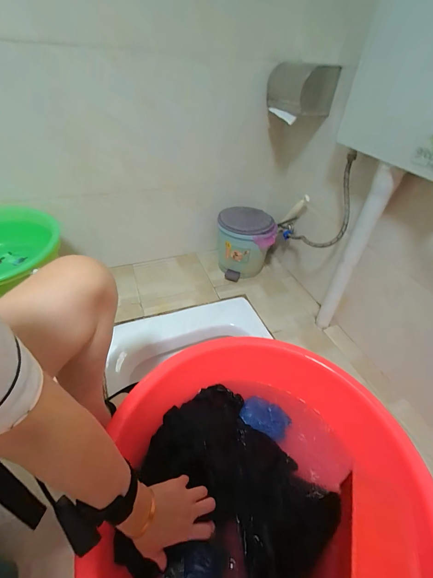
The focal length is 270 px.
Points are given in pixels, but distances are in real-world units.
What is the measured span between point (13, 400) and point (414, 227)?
86.8 centimetres

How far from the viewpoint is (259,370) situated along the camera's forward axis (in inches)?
27.06

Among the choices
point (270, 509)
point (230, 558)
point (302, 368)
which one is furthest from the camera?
point (302, 368)

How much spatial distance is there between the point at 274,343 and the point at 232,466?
0.939ft

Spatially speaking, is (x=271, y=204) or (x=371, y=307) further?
(x=271, y=204)

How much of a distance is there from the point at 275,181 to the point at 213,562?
47.77 inches

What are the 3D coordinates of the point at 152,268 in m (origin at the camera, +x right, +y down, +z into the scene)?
(-0.281, -0.088, 1.170)

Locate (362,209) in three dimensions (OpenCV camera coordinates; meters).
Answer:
(0.421, -0.228, 0.766)

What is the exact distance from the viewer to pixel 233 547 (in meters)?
0.489

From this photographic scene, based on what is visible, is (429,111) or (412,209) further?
(429,111)

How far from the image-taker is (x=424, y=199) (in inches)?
24.77

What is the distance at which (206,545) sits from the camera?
487 mm

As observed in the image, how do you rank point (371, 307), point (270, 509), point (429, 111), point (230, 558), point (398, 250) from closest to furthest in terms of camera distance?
point (230, 558) < point (270, 509) < point (398, 250) < point (371, 307) < point (429, 111)

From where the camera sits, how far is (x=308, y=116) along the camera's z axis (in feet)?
2.921

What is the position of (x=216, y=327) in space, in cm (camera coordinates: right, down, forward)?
(0.1, 13.8, 96.7)

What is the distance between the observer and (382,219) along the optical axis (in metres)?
0.747

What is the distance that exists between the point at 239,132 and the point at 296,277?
26.50 inches

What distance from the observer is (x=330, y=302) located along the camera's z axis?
3.266ft

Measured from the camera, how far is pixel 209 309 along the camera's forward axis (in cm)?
102.4

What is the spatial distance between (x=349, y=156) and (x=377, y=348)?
0.591 meters

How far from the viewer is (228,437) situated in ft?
1.937

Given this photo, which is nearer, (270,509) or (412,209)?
(270,509)

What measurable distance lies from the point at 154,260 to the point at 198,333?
0.458 metres
